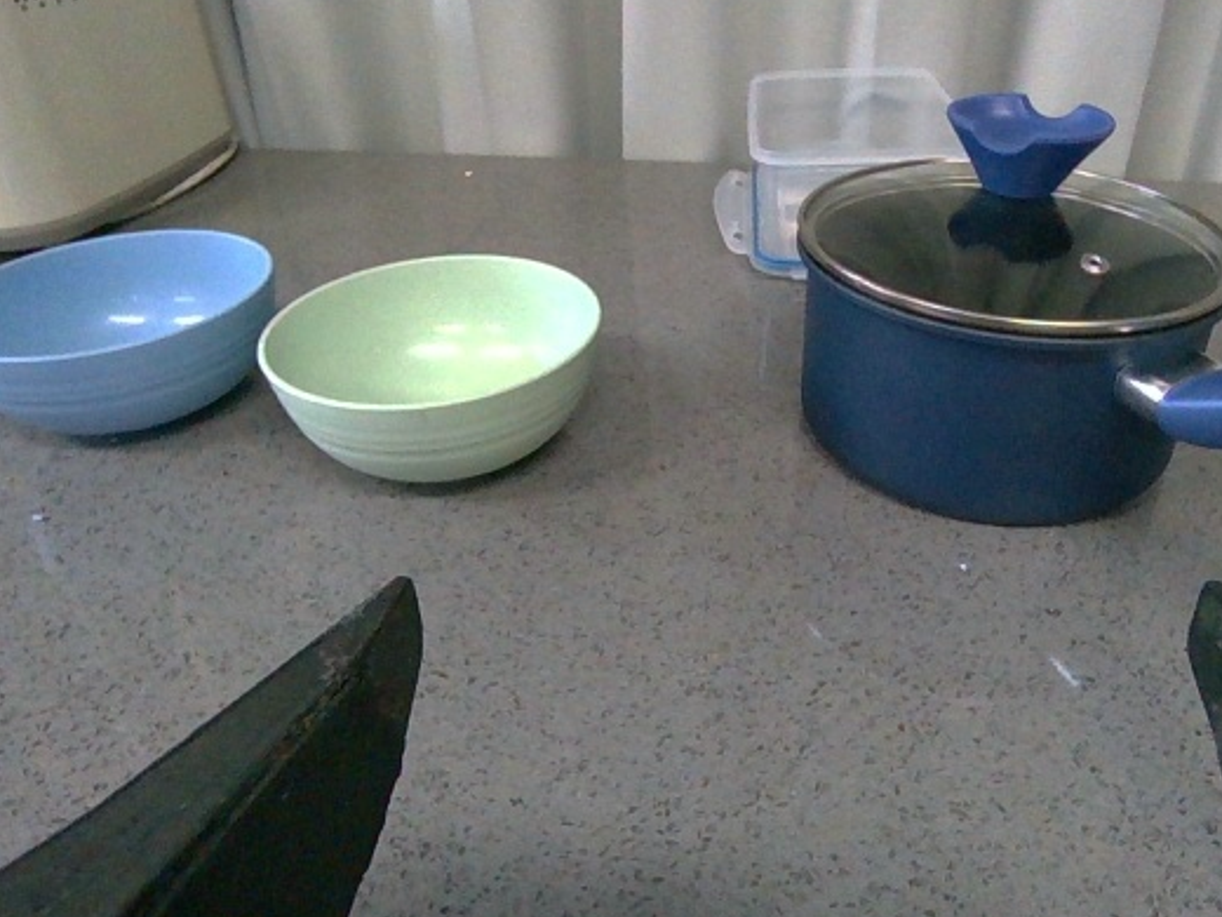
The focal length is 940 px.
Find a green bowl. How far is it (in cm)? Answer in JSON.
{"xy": [424, 370], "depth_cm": 43.0}
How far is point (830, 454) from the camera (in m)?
0.391
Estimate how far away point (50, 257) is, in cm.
44.9
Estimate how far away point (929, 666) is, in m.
0.292
